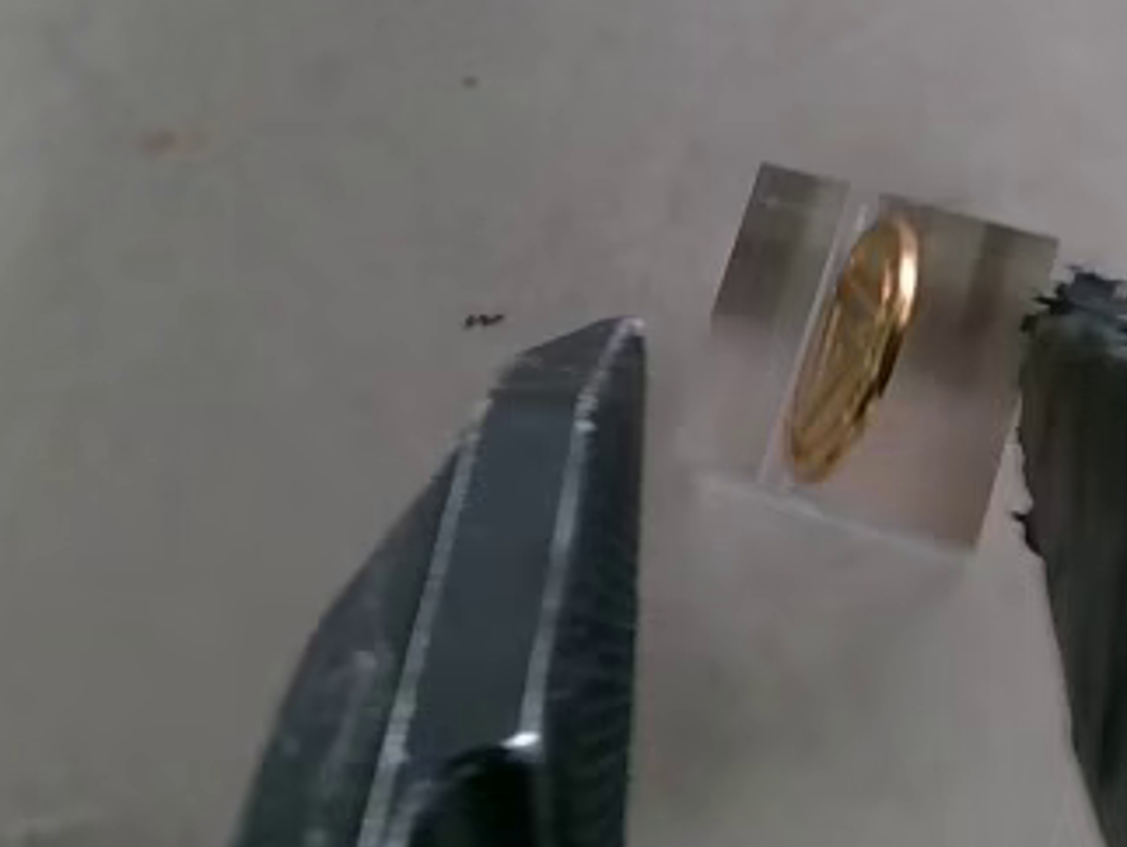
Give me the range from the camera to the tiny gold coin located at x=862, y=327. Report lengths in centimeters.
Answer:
It's roughly 11.1 cm from the lens.
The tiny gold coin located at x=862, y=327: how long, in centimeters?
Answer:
It measures roughly 2.3 cm.
